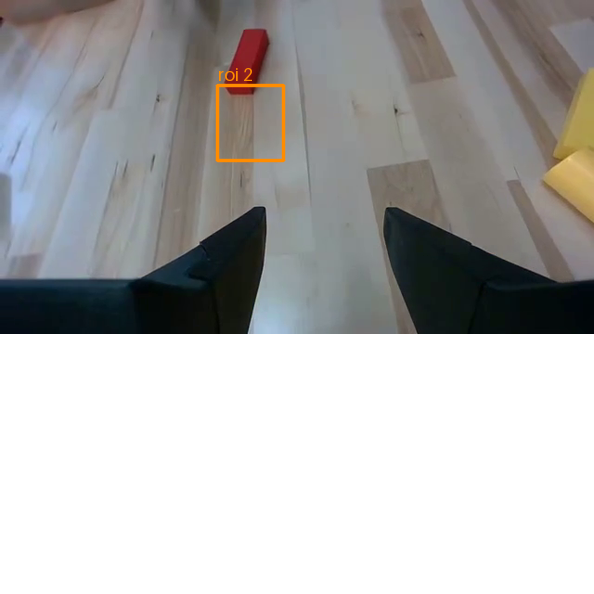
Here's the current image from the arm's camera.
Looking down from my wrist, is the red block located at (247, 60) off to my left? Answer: yep
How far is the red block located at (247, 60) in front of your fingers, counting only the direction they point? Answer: approx. 20.6 cm
